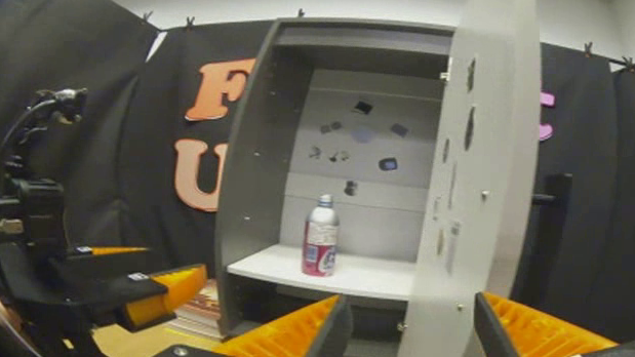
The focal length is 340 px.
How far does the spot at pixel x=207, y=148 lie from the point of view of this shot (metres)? Roughly 1.113 m from the viewpoint.
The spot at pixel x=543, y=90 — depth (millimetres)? Around 917 mm.
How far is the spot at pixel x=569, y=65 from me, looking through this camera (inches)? It's about 35.1 in away.
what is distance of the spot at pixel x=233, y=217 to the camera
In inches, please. 23.8 in or so.
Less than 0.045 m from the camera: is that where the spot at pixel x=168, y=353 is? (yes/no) No
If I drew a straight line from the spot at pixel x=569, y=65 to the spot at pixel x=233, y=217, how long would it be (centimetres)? That's roughly 126.8 cm.
